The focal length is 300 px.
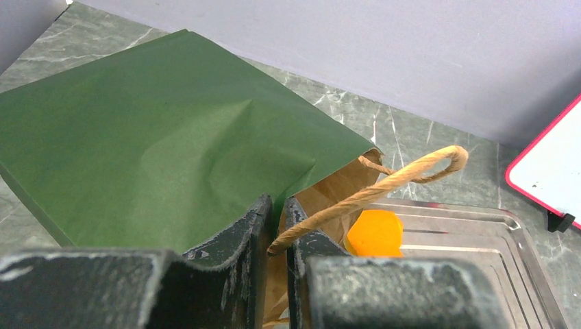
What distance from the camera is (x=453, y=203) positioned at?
45.8 centimetres

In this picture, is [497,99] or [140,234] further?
[497,99]

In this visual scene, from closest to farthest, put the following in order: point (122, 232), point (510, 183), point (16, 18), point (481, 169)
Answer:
point (122, 232)
point (16, 18)
point (510, 183)
point (481, 169)

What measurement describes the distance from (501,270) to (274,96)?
42.2 centimetres

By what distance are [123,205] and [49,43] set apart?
360 mm

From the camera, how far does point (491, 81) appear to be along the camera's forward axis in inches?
19.09

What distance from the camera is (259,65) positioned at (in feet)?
1.613

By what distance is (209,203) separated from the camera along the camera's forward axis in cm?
18.5

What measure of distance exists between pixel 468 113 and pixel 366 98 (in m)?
0.193

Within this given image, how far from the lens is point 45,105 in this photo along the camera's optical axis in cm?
21.5

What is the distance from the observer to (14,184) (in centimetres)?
18.7

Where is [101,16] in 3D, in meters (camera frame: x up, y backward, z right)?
(0.226, -0.443, -0.285)

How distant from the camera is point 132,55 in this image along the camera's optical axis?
9.90 inches

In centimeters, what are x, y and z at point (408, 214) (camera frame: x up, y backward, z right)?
(-6.9, -42.4, 17.1)

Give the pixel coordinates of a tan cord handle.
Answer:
(384,181)

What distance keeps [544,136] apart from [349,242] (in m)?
0.355

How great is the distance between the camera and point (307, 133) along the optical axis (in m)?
0.206
